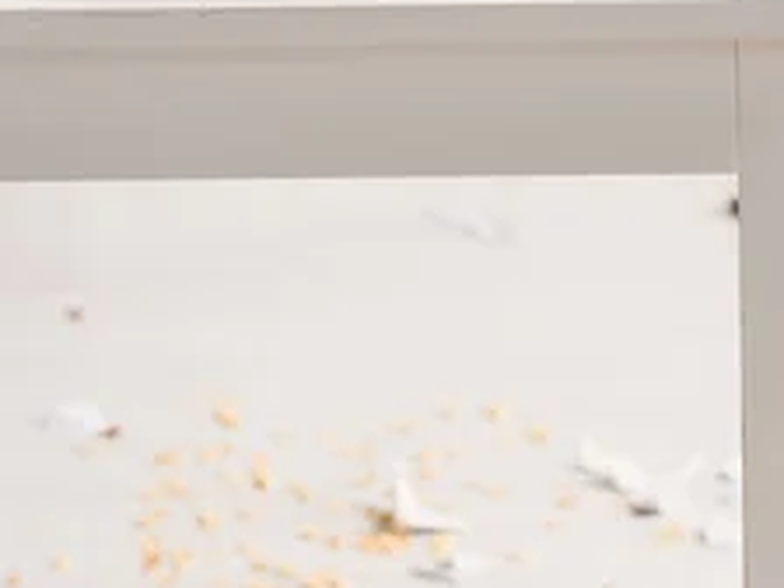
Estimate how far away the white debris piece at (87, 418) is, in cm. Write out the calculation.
Edges: (43, 417), (120, 424)
Physical size ≈ 7.3 cm
Apparent size = √((120 − 43)² + (424 − 417)²) = 77 px
Focal length ≈ 2620 px
Distance from the camera = focal length × physical size / apparent size = 2620 × 7.3 / 77 = 248.4 cm
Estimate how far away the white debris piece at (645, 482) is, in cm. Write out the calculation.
Edges: (576, 462), (698, 475)
Physical size ≈ 11.0 cm
Apparent size = √((698 − 576)² + (475 − 462)²) = 123 px
Distance from the camera = focal length × physical size / apparent size = 2620 × 11.0 / 123 = 234.3 cm
